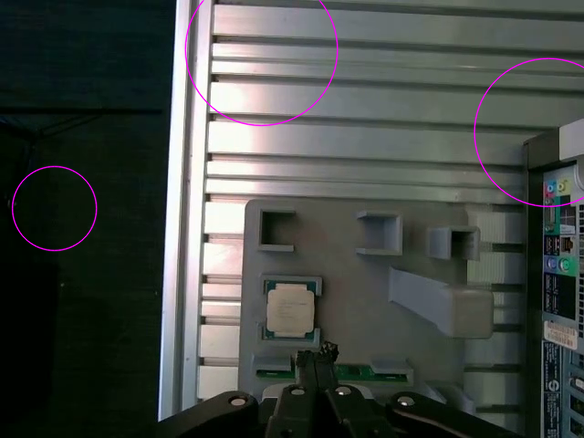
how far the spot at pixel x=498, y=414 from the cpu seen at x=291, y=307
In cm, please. 23.3
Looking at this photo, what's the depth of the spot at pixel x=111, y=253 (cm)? 118.2
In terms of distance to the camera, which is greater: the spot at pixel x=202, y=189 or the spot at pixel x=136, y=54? spot at pixel x=136, y=54
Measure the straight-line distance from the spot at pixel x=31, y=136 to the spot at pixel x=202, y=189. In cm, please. 102.8
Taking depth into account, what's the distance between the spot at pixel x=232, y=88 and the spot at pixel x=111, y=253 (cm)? 100.6
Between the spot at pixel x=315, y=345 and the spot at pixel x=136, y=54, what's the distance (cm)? 124.3
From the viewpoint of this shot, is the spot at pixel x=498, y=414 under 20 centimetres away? No.
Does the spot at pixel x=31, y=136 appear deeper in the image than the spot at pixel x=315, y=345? Yes.
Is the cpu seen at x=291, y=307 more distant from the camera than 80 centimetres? No.
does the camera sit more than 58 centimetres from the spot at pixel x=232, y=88 No.
